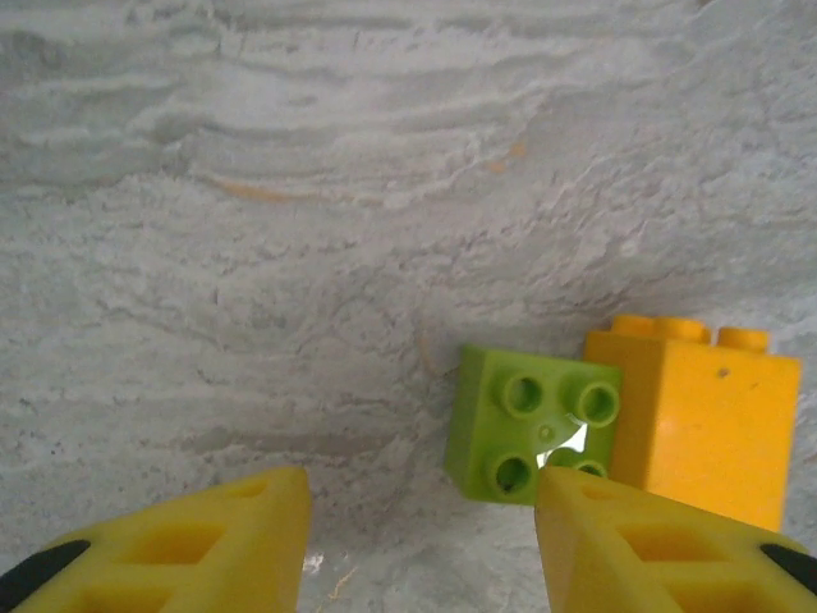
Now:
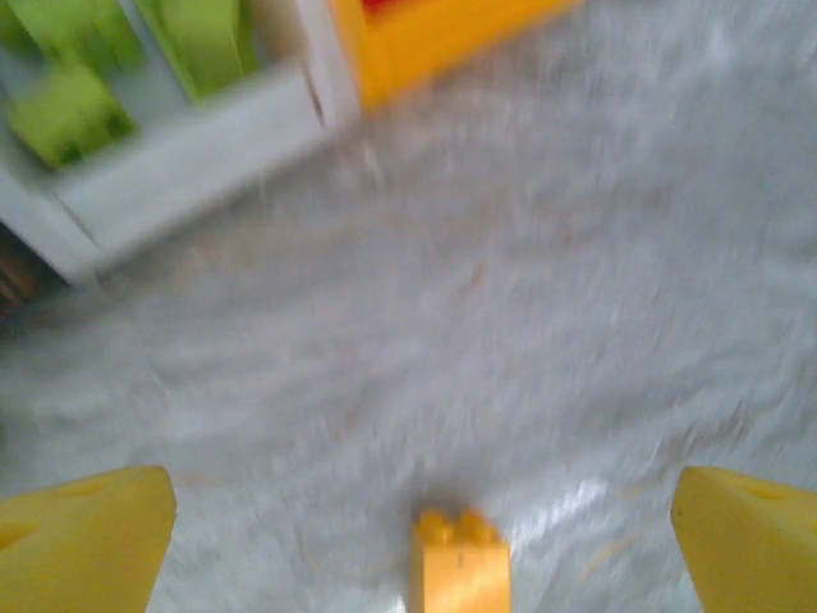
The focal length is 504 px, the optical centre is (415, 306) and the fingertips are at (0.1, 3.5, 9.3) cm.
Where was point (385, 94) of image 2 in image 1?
out of view
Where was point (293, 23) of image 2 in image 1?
out of view
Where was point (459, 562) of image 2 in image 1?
[720, 369]
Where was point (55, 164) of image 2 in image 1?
out of view
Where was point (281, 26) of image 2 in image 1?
out of view
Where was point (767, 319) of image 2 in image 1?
out of view
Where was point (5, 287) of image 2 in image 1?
out of view
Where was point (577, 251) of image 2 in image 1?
out of view
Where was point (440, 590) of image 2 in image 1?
[689, 399]
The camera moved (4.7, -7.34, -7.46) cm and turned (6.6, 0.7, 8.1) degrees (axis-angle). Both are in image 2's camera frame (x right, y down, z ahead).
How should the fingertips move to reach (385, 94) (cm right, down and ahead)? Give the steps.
Same point in image 1: out of view, so can't triangulate
Depth by eye ~ 18.8 cm
Right of the camera = (x - centre x) * depth / focal length = (385 - 415) * 18.8 / 504 = -1.1 cm
Down from the camera = (y - centre y) * depth / focal length = (94 - 306) * 18.8 / 504 = -7.9 cm
From the fingertips = (right, down, depth) - fingertips = (-1.1, -7.9, 18.8) - (0.1, 3.5, 9.3) = (-1.2, -11.4, 9.5) cm
Would the fingertips close on that exact spot? no
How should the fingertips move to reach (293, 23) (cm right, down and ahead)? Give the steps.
Same point in image 1: out of view, so can't triangulate
Depth by eye ~ 16.7 cm
Right of the camera = (x - centre x) * depth / focal length = (293 - 415) * 16.7 / 504 = -4.0 cm
Down from the camera = (y - centre y) * depth / focal length = (23 - 306) * 16.7 / 504 = -9.4 cm
From the fingertips = (right, down, depth) - fingertips = (-4.0, -9.4, 16.7) - (0.1, 3.5, 9.3) = (-4.1, -12.9, 7.4) cm
Would the fingertips close on that exact spot? no
